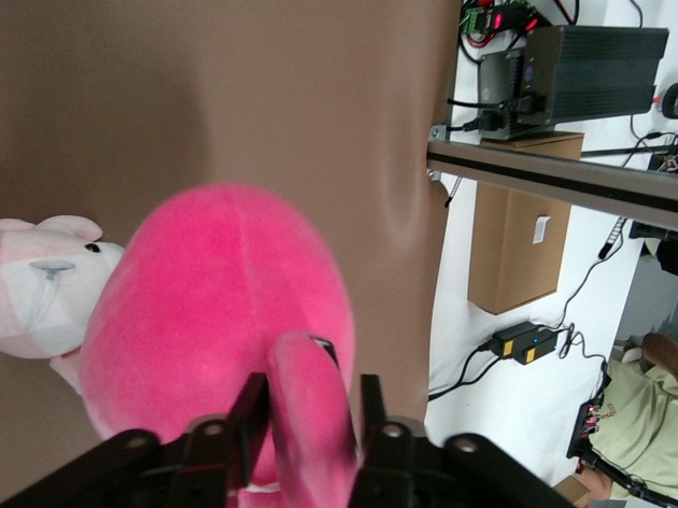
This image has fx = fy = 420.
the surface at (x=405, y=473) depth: 9.3 centimeters
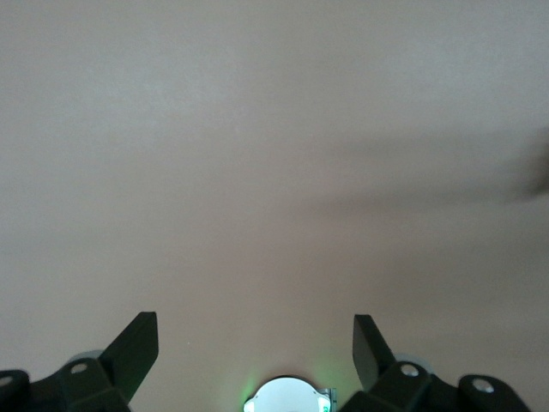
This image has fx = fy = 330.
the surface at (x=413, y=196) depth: 57.8 centimeters
